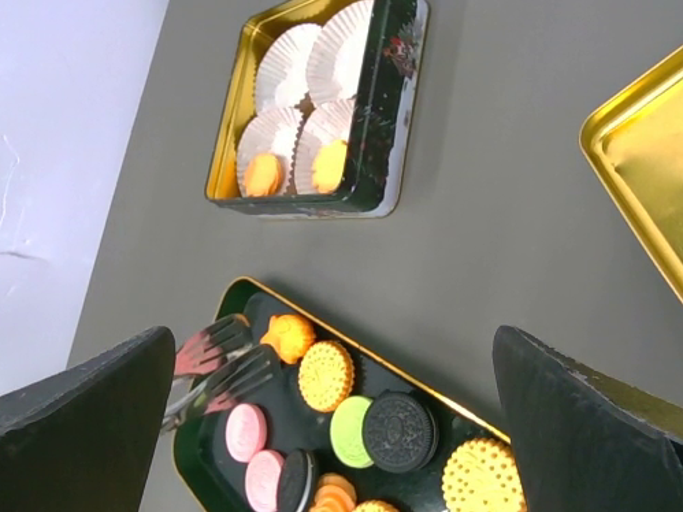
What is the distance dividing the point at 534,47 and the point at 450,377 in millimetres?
207

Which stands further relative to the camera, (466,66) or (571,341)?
(466,66)

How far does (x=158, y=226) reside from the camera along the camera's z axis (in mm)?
639

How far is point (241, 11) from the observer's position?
0.60 meters

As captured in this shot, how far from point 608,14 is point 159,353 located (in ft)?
0.98

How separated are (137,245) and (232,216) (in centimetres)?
20.4

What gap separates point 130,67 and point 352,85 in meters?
0.54

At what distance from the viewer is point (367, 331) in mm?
372

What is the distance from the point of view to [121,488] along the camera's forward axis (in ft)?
0.37

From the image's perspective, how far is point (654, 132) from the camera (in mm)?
263

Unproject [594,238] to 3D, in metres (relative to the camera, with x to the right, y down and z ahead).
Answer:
(0.131, -0.009, 0.276)

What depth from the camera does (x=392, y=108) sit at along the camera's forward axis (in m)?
0.37

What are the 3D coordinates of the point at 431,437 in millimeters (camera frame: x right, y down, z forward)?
(50, 101, 297)

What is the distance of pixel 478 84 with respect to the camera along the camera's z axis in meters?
0.35

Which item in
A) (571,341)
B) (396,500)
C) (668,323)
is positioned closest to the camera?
(668,323)

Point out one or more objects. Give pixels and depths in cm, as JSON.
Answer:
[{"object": "orange fish cookie", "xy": [290, 336], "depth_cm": 39.5}]

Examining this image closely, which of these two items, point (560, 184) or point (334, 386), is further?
point (334, 386)

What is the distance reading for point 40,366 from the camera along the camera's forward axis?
30.85 inches
